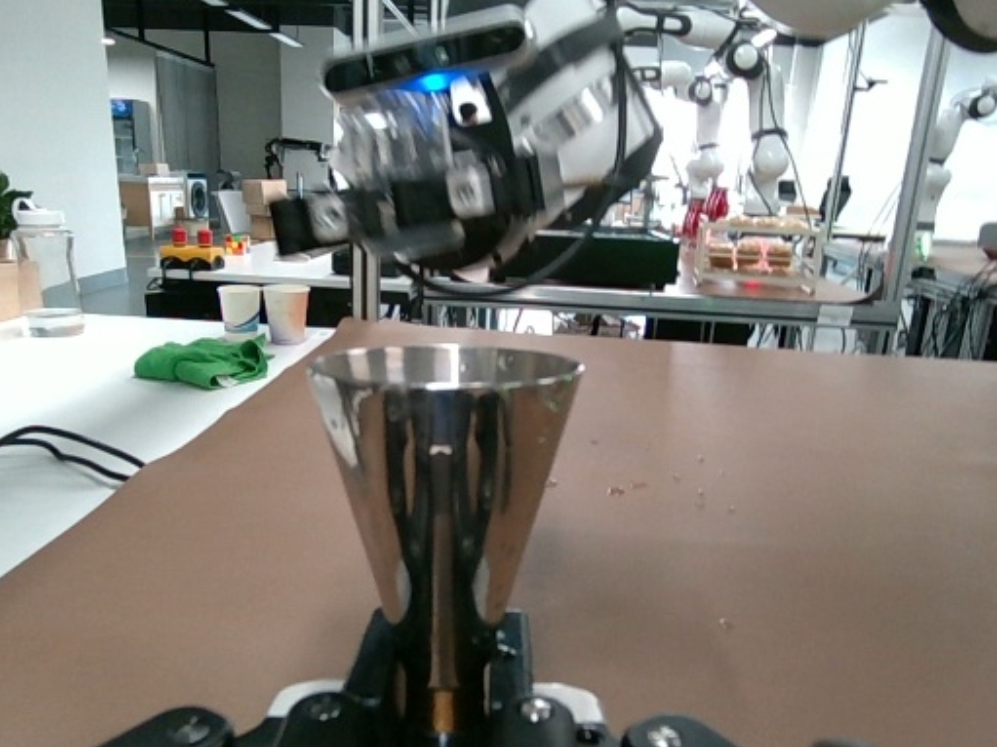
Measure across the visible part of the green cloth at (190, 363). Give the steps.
Physical size ~ 16.6 cm
Edges: (135, 366), (265, 361)
Size in pixels = sqrt((265 - 135)**2 + (366 - 361)**2) = 130 px
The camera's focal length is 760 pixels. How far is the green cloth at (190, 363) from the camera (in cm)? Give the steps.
Depth = focal length * physical size / size in pixels = 760 * 16.6 / 130 = 97.0 cm
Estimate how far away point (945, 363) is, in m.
1.246
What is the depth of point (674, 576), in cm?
53.8
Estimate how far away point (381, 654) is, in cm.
14.9
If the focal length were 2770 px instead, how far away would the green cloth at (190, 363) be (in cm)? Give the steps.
Depth = focal length * physical size / size in pixels = 2770 * 16.6 / 130 = 353.7 cm
